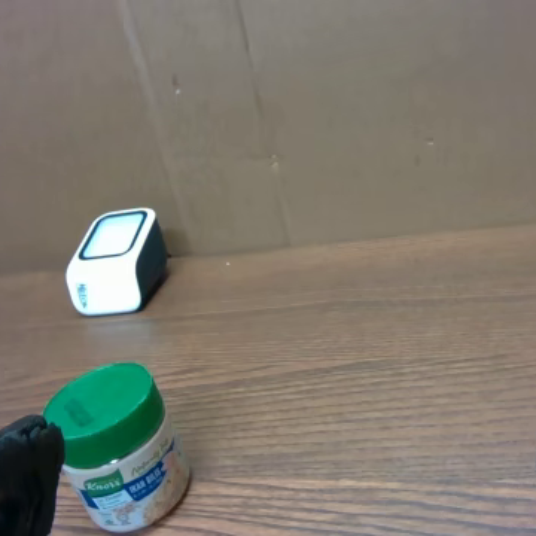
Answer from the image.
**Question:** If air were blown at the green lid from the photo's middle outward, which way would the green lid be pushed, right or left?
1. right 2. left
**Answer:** 2.

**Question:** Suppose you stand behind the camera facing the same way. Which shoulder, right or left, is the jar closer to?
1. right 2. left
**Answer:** 2.

